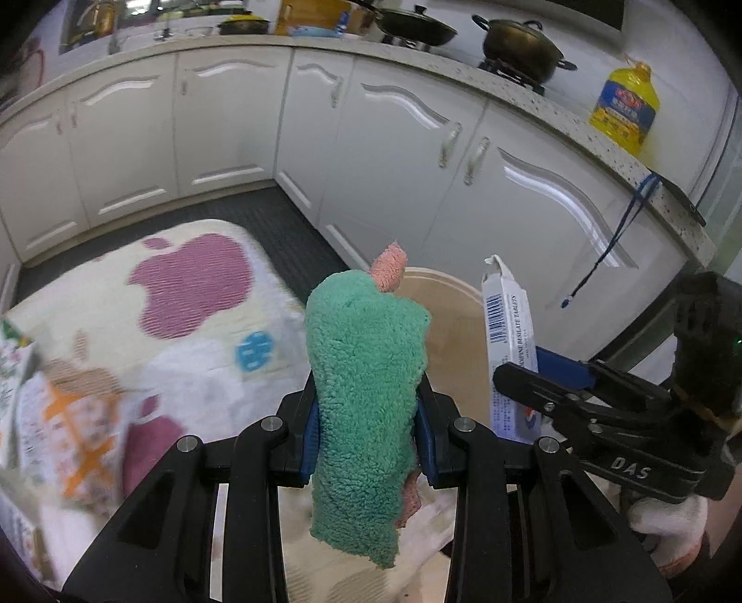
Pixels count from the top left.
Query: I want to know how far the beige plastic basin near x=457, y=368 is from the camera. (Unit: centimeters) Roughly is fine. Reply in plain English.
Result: The beige plastic basin near x=457, y=368 sits about 50cm away.
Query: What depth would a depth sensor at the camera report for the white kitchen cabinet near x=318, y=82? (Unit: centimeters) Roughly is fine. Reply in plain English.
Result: The white kitchen cabinet near x=318, y=82 sits about 74cm away.
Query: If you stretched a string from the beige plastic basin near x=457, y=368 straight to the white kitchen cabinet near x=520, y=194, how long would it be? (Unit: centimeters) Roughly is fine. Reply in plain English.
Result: 34cm or so.
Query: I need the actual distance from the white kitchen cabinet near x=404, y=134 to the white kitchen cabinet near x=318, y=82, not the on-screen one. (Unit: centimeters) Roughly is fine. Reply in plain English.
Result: Approximately 46cm.
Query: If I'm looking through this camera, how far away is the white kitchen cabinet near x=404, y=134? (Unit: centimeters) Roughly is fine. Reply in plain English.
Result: Roughly 59cm from the viewpoint.
